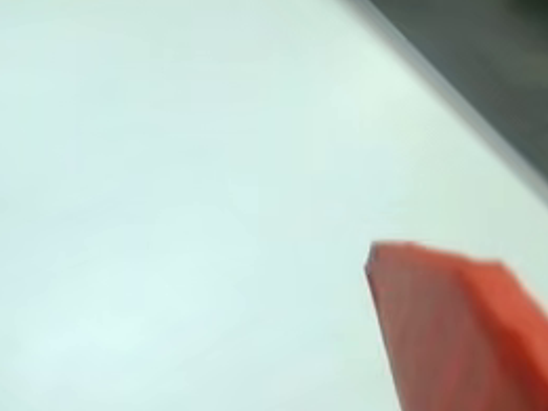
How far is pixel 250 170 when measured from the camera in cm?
42.3

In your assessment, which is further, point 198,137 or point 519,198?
point 519,198

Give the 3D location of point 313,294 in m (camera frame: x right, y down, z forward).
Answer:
(0.023, 0.052, 0.377)

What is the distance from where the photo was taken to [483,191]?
0.56 meters

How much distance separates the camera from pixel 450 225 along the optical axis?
1.616 ft

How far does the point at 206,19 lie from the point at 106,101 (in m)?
0.15

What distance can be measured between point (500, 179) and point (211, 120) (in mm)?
274

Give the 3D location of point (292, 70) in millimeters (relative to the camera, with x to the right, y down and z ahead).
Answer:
(12, -104, 532)

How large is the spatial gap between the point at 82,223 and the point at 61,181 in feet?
0.10

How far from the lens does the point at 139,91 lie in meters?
0.42

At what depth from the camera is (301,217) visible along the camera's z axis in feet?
1.37

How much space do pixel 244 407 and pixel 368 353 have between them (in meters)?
0.10

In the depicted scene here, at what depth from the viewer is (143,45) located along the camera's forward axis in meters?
0.45

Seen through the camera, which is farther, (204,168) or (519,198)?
(519,198)

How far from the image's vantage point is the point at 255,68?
0.51 metres

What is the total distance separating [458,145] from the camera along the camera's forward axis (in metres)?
0.59

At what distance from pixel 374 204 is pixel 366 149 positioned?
0.06 metres

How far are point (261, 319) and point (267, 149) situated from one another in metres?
0.14

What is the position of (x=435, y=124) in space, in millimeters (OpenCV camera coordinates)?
(133, -65, 592)

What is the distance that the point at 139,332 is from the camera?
11.64 inches
